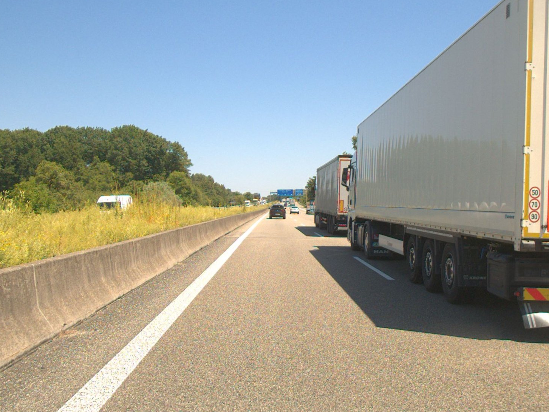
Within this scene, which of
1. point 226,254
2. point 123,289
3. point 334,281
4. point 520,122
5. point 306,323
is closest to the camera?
point 520,122

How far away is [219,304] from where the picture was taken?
9.67 meters

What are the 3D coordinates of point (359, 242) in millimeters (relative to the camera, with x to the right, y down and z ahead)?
(2784, 1142, 19921)

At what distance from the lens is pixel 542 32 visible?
21.5 feet

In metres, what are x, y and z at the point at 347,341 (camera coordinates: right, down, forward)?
(0.82, 1.45, 6.87)

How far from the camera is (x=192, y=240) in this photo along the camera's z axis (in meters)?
20.2

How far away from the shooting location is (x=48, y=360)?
610 cm

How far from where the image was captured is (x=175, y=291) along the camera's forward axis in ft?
35.6

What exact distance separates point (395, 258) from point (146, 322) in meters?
9.79

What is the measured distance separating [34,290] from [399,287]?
7.03 meters

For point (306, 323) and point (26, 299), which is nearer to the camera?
point (26, 299)

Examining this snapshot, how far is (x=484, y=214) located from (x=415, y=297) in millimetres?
2543

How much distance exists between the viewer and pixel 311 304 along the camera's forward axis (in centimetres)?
958

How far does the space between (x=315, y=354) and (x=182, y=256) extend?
35.5ft

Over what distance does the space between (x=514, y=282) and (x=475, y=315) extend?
81 cm

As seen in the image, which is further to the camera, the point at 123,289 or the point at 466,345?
the point at 123,289

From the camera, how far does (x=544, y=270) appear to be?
649 cm

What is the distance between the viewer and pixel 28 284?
263 inches

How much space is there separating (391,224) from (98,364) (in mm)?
11801

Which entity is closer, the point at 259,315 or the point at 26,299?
the point at 26,299

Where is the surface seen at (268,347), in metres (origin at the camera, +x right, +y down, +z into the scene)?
(-0.06, 1.47, 6.69)

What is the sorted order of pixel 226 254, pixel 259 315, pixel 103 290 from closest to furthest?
pixel 259 315 < pixel 103 290 < pixel 226 254

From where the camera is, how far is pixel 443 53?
1040cm
